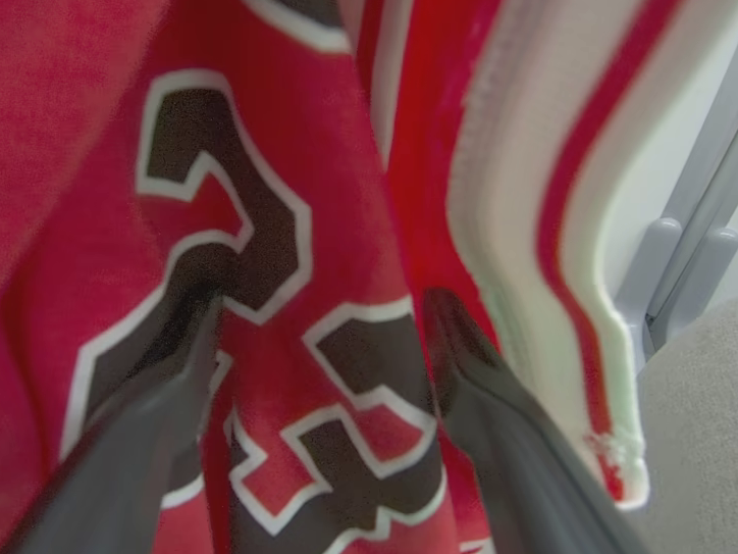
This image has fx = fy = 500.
depth to pixel (468,414) (inches): 3.3
measured distance pixel (653,253) to pixel (672,496) (inches): 16.5
measured depth of pixel (672,496) (inches): 13.7
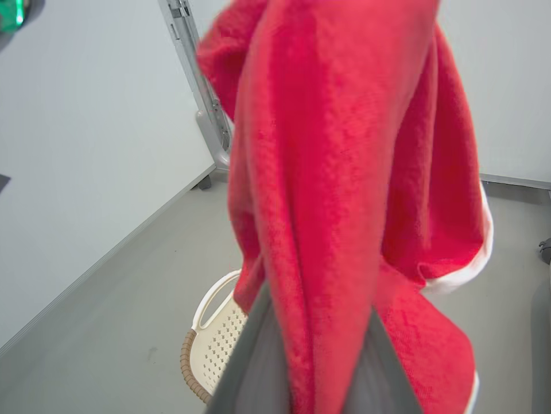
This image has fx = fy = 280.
depth to pixel (204,335) (inches): 16.8
measured distance pixel (548,339) to pixel (94,178) (inches): 36.1
measured depth of pixel (174,241) (inches): 32.0
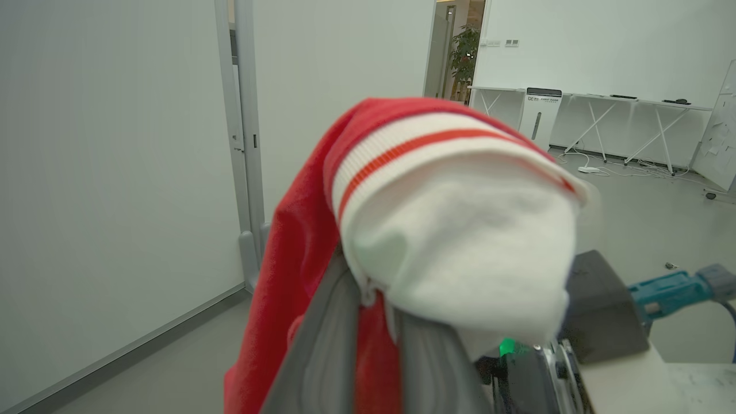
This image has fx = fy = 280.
depth to pixel (613,198) (inches): 77.8
measured distance pixel (180,238) to pixel (670,184) (inches): 139.8
measured depth of pixel (670,184) (inches): 92.5
